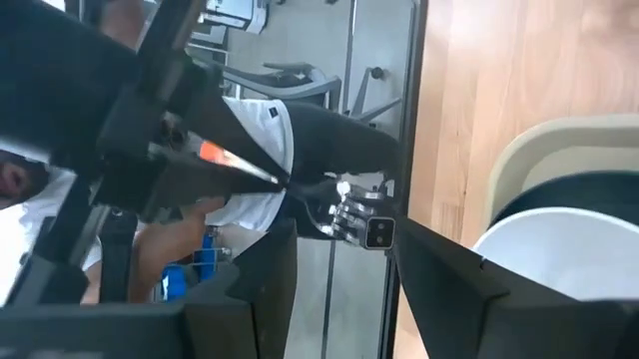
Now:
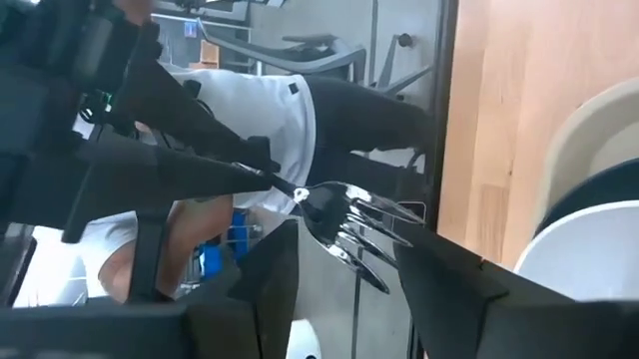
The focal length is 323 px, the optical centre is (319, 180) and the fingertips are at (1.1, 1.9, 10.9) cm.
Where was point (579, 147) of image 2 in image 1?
[514, 171]
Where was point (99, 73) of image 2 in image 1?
[172, 97]
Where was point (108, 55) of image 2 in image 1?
[182, 87]
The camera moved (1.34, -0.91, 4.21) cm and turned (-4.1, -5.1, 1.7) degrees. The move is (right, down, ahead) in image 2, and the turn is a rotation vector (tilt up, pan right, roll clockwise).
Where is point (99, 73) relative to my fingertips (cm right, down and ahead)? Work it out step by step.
Same point in image 1: (172, 97)
Lens distortion: small
Corrected for the turn = (172, 97) rotated by (4.1, 5.1, -1.7) degrees = (200, 79)
Parallax in x = 200 - 99 = 101 px
Pixels from centre = 200 - 319 = -119 px
Depth = (focal length × move right - pixels from centre × move ahead) / parallax = (323 × 1.34 - (-119) × 4.21) / 101 = (432.82 - (-500.99)) / 101 = 933.81 / 101 = 9.2 cm
Right of the camera = (x - centre x) × depth / focal length = (99 - 319) × 9.2 / 323 = -6.3 cm
Down from the camera = (y - centre y) × depth / focal length = (73 - 180) × 9.2 / 323 = -3.0 cm
Offset = (right, down, depth) - fingertips = (-6.3, -3.0, 9.2) - (1.1, 1.9, 10.9) = (-7.4, -4.9, -1.7) cm
Between the fingers? no
